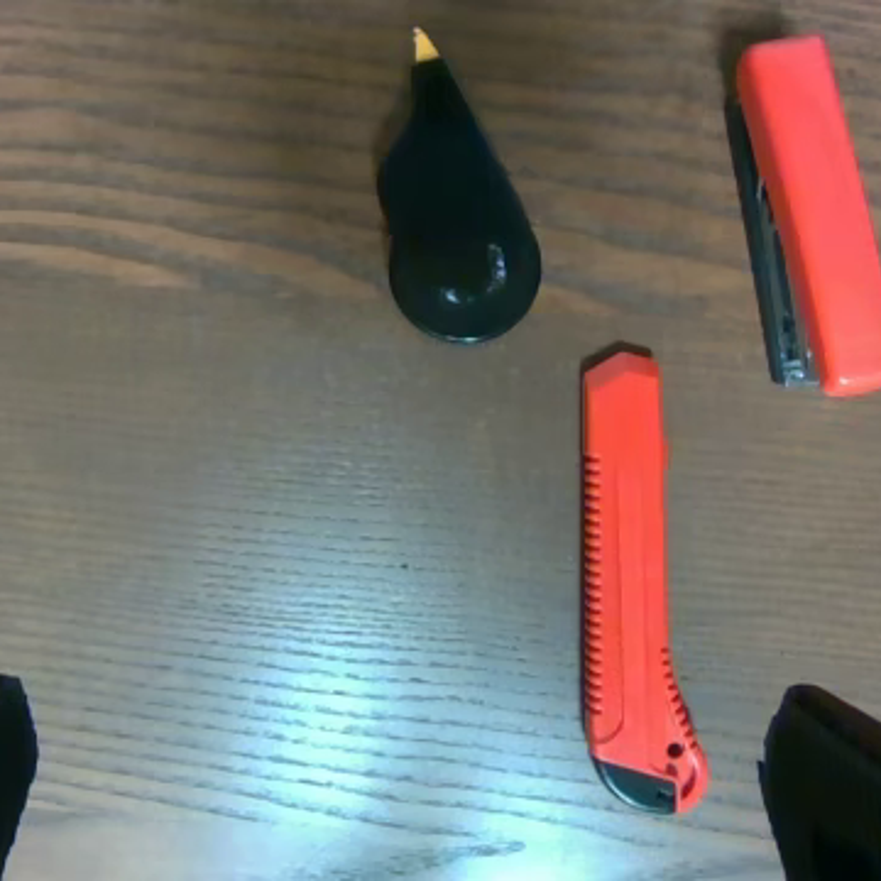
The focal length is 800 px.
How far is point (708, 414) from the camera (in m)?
0.261
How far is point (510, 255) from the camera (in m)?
0.240
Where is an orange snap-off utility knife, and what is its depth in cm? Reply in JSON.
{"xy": [647, 750], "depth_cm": 25.3}
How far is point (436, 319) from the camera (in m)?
0.243
